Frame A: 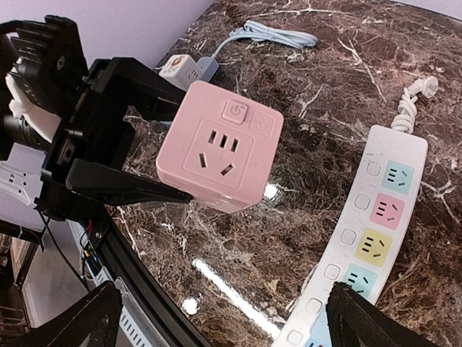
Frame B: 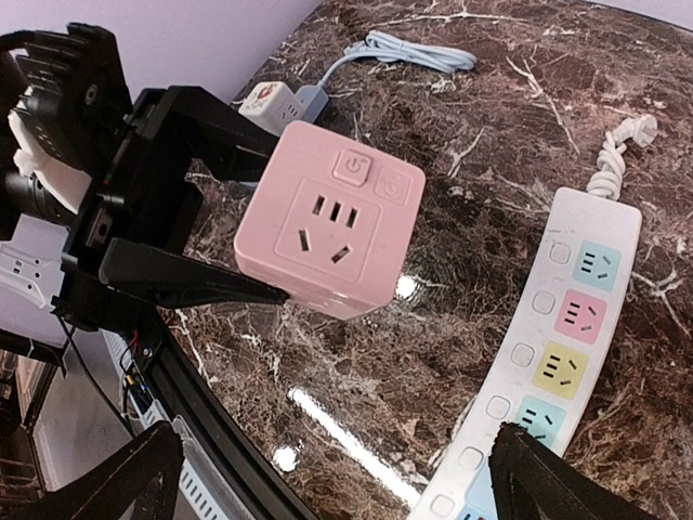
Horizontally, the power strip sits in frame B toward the right.
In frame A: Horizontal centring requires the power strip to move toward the left.
